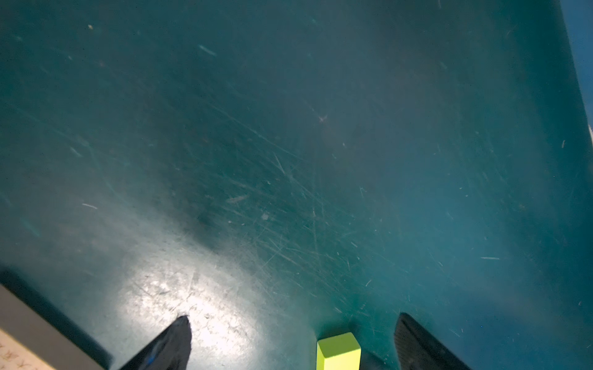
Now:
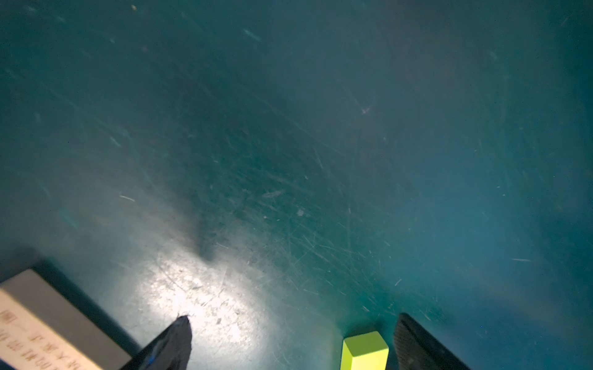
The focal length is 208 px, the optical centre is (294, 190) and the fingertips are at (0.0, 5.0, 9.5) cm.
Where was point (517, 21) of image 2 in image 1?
[463, 34]
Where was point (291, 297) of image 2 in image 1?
[261, 300]
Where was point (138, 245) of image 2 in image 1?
[103, 252]
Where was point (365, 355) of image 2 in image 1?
[337, 356]
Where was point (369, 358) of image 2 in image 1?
[341, 358]
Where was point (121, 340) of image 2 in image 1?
[87, 348]
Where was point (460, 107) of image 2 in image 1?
[416, 114]
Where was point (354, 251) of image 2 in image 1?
[321, 253]
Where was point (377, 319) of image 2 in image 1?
[350, 320]
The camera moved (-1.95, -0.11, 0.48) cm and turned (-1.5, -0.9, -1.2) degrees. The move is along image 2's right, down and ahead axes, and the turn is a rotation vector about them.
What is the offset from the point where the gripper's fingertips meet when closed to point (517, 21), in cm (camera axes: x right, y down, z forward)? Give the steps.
Match in image 1: (463, 34)
Lens distortion: small
Corrected for the turn = (463, 34) rotated by (1.5, 0.9, 1.2) degrees = (475, 27)
Parallax in x = 475 - 517 = -42 px
Pixels from centre = 475 - 294 = 181 px
Depth = (focal length * move right - pixels from centre * move ahead) / parallax = (208 * (-1.95) - 181 * 0.48) / (-42) = (-405.6 - 86.88) / (-42) = -492.48 / (-42) = 11.7 cm
Right of the camera ~ 12.6 cm
Down from the camera ~ -9.0 cm
Offset = (right, down, depth) - fingertips = (12.6, -9.0, 11.7) - (0.0, 5.0, 9.5) = (12.6, -14.0, 2.2) cm
Between the fingers? no
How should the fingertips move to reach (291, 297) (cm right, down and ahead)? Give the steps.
Match in image 1: (261, 300)
Lens distortion: small
Corrected for the turn = (261, 300) rotated by (1.5, 0.9, 1.2) degrees = (263, 292)
Parallax in x = 263 - 291 = -28 px
Pixels from centre = 263 - 294 = -31 px
Depth = (focal length * move right - pixels from centre * move ahead) / parallax = (208 * (-1.95) - (-31) * 0.48) / (-28) = (-405.6 - (-14.88)) / (-28) = -390.72 / (-28) = 14.0 cm
Right of the camera ~ -0.2 cm
Down from the camera ~ 6.8 cm
Offset = (right, down, depth) - fingertips = (-0.2, 6.8, 14.0) - (0.0, 5.0, 9.5) = (-0.2, 1.8, 4.5) cm
Between the fingers? no
